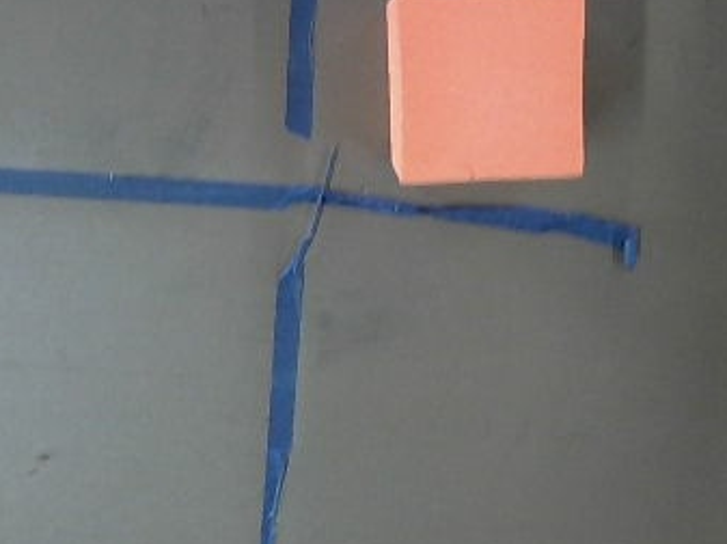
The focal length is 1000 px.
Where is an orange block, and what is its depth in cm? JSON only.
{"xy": [484, 57], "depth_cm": 31.8}
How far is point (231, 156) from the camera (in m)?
0.38
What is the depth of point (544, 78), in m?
0.32
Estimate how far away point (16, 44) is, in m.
0.37
